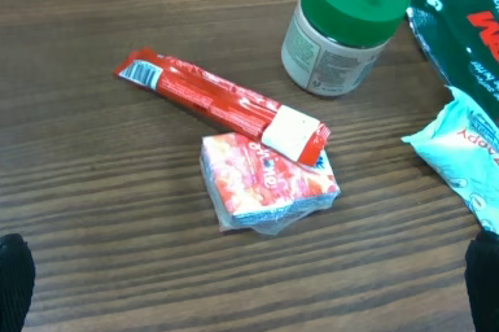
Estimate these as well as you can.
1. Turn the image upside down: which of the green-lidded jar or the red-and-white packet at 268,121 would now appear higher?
the red-and-white packet
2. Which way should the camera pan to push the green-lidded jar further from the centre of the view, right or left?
left
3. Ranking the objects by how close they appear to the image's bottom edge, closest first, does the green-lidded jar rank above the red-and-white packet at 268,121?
no
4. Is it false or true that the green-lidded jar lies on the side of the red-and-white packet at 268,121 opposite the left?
true
